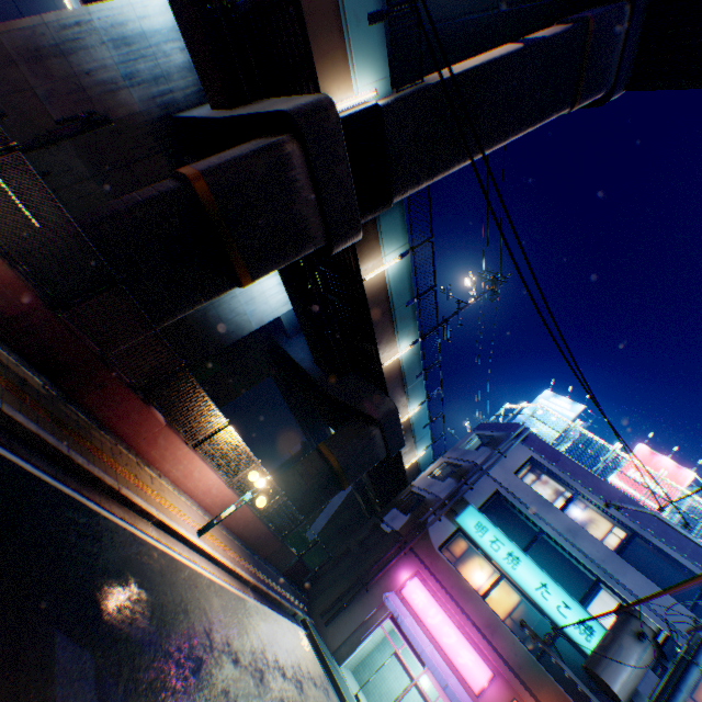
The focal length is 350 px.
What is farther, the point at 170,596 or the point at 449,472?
the point at 449,472

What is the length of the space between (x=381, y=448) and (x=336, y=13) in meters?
17.9

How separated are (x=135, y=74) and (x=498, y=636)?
2764 cm

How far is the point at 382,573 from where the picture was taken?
17.7 metres

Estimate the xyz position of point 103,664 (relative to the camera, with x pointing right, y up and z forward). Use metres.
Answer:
(-3.13, -3.97, 4.45)

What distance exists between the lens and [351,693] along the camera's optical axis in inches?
579

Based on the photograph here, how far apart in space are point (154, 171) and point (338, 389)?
1385 cm

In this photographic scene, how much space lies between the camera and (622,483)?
19906 mm

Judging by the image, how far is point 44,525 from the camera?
4.98m

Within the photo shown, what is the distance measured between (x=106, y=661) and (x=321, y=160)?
11174 millimetres

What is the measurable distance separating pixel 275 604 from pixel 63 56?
70.9ft

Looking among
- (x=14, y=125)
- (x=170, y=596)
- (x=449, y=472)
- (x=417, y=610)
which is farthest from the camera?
(x=449, y=472)

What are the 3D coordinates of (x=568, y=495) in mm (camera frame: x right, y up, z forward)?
(11776, -7801, 18984)

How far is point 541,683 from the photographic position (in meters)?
13.8

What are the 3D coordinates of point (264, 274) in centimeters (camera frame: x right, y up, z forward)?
(-266, 235, 1083)

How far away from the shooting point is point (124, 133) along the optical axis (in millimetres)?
14570

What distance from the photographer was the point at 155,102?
14.7 m

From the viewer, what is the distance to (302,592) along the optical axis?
1845 centimetres

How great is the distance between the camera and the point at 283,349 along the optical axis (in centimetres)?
2414

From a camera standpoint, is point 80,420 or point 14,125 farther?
point 14,125

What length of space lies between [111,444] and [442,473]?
1998 centimetres

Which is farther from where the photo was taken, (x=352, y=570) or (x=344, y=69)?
(x=352, y=570)

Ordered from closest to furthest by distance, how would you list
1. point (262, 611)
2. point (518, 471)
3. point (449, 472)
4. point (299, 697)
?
point (299, 697), point (262, 611), point (518, 471), point (449, 472)
